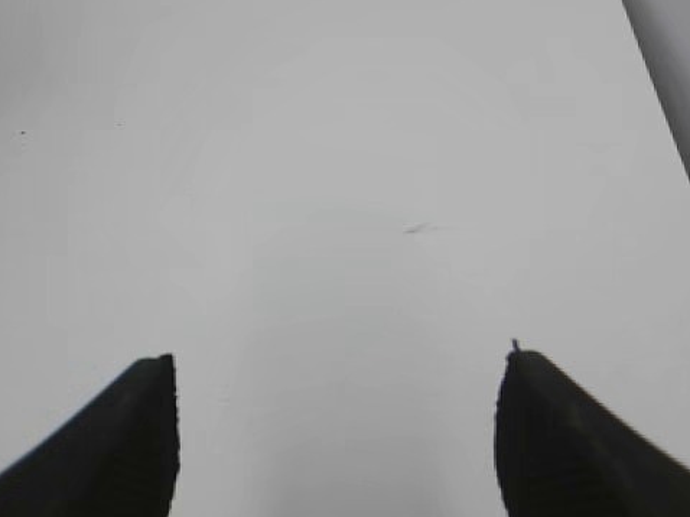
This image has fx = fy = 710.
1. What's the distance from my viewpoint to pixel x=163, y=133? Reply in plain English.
41.5cm or so.
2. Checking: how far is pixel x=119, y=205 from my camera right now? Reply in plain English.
The depth is 38.4cm.
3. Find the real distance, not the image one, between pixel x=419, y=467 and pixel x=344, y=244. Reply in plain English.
Around 12.4cm, point to point.
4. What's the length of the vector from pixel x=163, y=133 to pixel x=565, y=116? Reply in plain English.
24.6cm or so.
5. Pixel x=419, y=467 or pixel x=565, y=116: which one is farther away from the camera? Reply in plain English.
Farther: pixel x=565, y=116
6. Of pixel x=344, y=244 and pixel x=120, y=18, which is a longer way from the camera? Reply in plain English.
Pixel x=120, y=18 sits farther back.
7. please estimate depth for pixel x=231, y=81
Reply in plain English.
About 44.2cm.
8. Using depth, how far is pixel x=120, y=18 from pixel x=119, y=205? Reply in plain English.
Roughly 15.5cm in a straight line.
